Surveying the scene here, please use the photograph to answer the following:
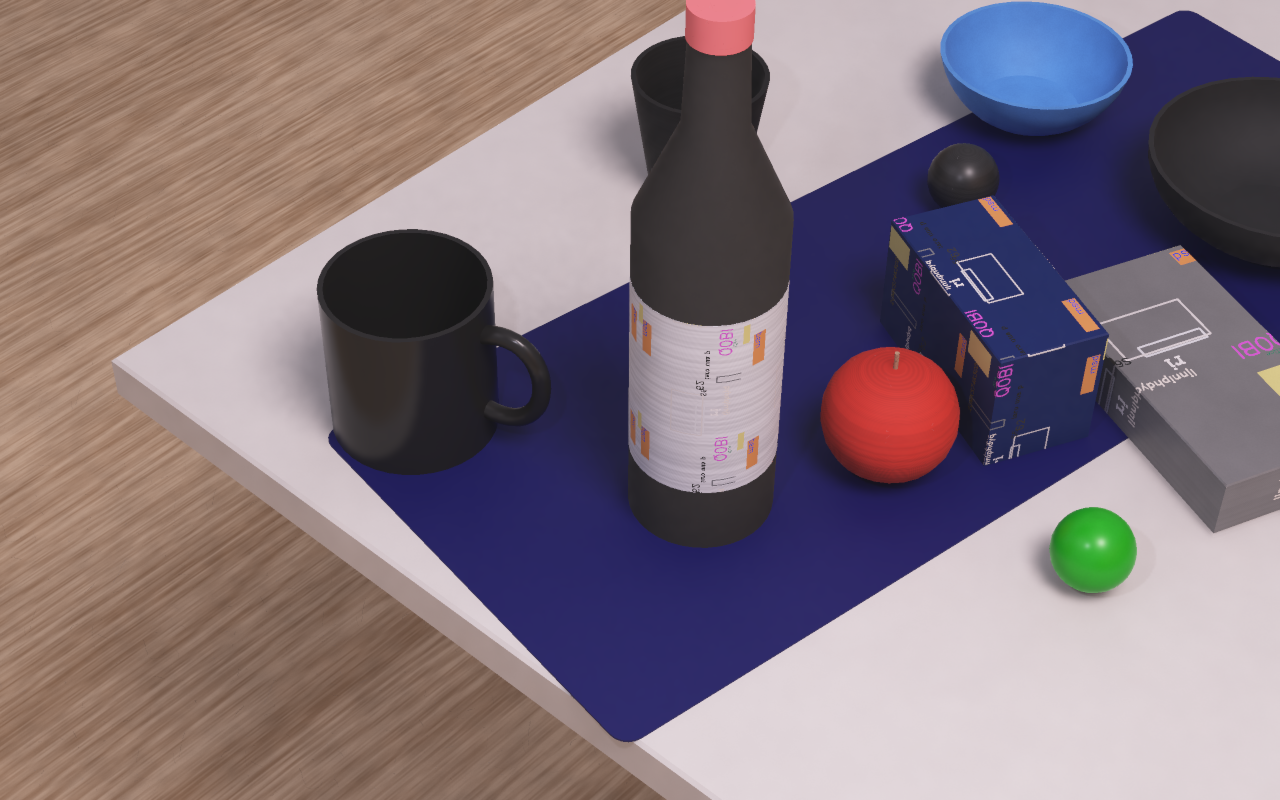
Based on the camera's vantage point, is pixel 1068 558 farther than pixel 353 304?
No

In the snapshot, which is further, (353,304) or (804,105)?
(804,105)

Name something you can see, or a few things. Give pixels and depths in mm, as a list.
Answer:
- ball [962,175]: 1287 mm

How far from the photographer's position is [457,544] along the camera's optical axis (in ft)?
3.658

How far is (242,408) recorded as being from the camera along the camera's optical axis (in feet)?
3.901

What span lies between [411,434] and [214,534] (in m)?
1.012

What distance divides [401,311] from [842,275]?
0.866 feet

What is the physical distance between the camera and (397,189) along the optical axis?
4.371ft

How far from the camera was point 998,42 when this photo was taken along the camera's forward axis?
141.6 cm

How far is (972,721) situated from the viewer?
1.036 m

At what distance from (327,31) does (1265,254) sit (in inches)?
67.02

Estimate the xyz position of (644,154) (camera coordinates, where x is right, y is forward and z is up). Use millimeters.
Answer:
(3, 1320, 148)

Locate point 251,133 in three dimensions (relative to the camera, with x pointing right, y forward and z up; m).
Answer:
(-0.456, 2.566, 0.313)

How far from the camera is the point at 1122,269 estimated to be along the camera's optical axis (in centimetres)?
122.6

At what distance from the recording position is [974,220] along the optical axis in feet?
3.915

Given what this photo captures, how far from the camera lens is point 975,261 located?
3.831 feet

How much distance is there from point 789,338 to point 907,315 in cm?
7.0

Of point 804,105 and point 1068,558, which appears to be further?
point 804,105
